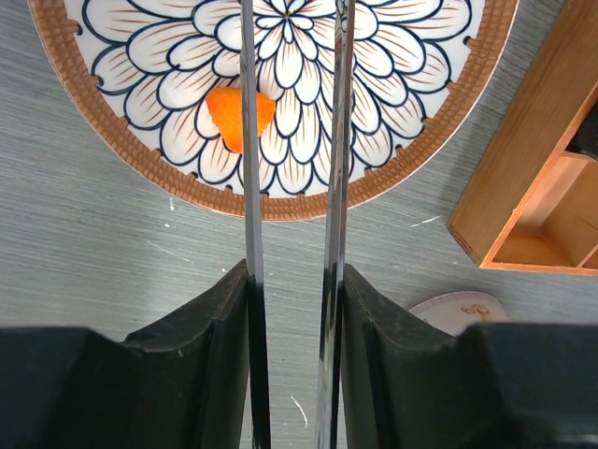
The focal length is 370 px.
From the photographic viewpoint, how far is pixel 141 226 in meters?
0.25

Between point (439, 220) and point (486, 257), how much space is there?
49 mm

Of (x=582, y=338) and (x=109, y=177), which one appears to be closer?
(x=582, y=338)

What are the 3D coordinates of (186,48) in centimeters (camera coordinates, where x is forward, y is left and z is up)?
(17.9, 5.6, 8.8)

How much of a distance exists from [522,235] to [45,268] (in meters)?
0.36

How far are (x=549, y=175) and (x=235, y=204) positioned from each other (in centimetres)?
23.7

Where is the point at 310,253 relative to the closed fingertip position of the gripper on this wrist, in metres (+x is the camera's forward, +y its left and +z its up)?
(0.136, -0.010, -0.005)

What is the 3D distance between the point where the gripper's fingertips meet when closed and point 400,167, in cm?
9.8

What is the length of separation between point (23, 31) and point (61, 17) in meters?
0.05

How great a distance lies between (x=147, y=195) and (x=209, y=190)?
0.06 metres

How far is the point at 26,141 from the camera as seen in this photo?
20.2 cm

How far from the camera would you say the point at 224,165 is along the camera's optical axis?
0.21 metres

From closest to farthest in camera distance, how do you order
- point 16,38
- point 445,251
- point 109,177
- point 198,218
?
point 16,38 → point 109,177 → point 198,218 → point 445,251

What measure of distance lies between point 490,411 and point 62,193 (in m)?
0.25

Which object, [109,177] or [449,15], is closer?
[449,15]

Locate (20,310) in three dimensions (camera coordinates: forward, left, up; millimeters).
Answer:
(270, 209, -63)

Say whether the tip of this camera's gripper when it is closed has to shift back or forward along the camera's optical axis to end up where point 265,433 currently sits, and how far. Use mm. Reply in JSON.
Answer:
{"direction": "back", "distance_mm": 36}

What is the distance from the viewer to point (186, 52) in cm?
18.1

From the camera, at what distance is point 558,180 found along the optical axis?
0.919 feet

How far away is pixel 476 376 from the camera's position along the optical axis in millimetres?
38

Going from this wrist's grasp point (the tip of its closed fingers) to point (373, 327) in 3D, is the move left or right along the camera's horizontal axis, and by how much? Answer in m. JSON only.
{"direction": "right", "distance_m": 0.018}

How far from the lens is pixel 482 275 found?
1.102ft

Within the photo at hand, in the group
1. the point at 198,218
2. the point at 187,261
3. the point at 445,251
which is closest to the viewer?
the point at 198,218

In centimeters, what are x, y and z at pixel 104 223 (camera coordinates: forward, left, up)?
(24.0, 12.9, 0.2)

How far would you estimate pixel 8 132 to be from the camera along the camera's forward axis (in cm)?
19.8

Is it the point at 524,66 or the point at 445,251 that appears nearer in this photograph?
the point at 524,66

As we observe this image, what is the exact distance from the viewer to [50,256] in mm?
248
